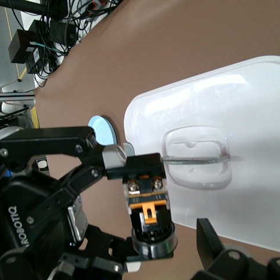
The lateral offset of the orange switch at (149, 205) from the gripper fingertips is 14 millimetres to the right.
